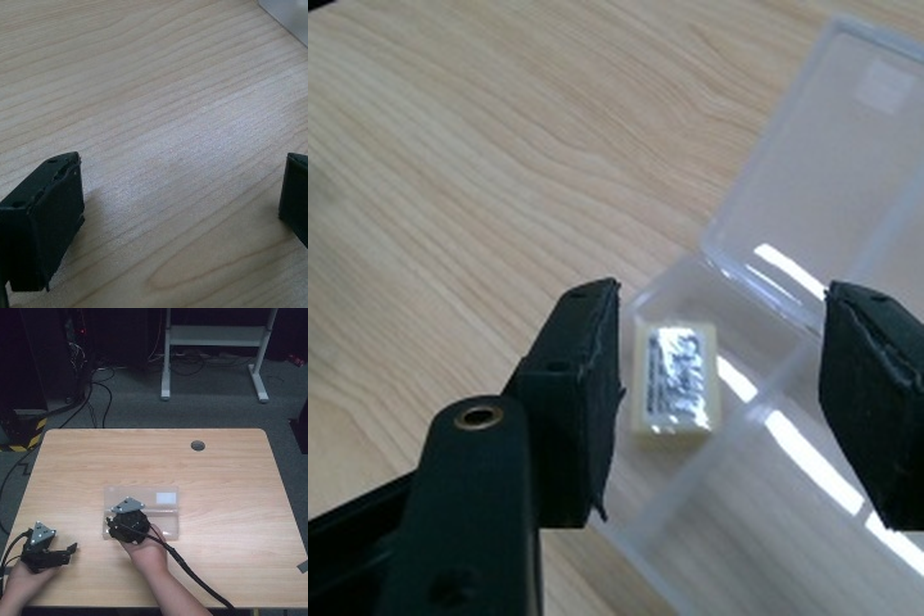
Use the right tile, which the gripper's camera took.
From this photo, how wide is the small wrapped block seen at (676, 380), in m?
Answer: 0.024
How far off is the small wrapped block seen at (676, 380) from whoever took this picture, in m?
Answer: 0.154
